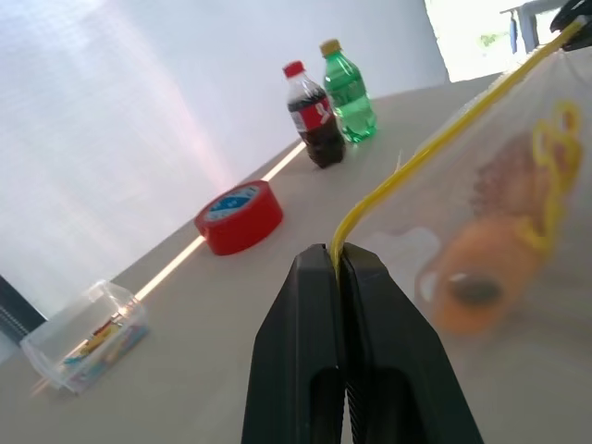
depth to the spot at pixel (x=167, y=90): 777 mm
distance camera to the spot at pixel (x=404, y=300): 70 mm
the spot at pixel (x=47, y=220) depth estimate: 673 mm
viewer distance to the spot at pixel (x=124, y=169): 745 mm
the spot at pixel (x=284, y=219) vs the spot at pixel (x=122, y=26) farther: The spot at pixel (x=122, y=26)
